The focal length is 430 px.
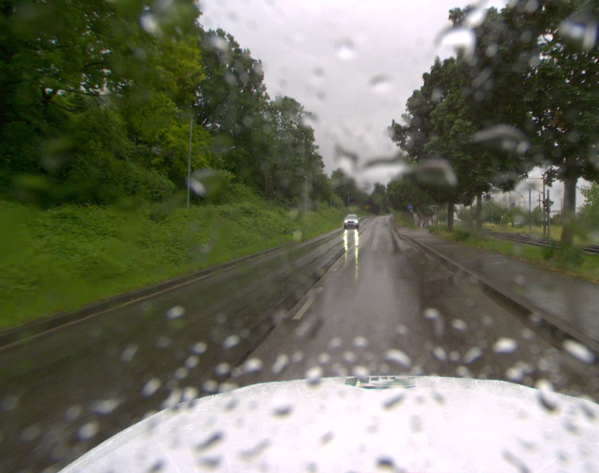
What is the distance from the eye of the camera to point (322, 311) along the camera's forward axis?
7.13 meters

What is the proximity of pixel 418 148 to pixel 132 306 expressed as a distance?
83.9ft

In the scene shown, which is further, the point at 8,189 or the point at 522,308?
the point at 8,189

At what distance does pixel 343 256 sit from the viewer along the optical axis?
1655cm

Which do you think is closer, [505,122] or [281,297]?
[281,297]

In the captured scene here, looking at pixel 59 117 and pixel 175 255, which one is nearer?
pixel 175 255

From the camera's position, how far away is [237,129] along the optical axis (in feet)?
121

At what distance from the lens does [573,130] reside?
8.72 m

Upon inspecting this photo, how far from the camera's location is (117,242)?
12.6m

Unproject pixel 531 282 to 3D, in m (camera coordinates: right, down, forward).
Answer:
(4.73, 0.93, 8.01)

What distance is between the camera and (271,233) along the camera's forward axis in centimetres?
2543

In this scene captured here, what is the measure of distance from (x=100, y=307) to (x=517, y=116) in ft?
34.2

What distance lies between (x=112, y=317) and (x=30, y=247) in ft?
12.2

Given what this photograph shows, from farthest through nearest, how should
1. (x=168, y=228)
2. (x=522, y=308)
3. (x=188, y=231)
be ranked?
(x=188, y=231) > (x=168, y=228) > (x=522, y=308)

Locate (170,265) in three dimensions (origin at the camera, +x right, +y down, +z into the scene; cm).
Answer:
(-349, 77, 1293)

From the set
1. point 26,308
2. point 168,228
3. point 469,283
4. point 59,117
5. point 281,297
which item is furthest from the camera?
point 59,117

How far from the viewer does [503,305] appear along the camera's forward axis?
22.9ft

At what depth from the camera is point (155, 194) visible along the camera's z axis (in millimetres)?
25823

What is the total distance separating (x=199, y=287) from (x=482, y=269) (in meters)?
6.91

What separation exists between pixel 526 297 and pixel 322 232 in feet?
101

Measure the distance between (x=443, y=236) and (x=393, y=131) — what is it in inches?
374

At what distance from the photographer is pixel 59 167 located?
18.6m

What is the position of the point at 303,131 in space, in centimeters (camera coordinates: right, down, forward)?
(97, -1335, 5516)
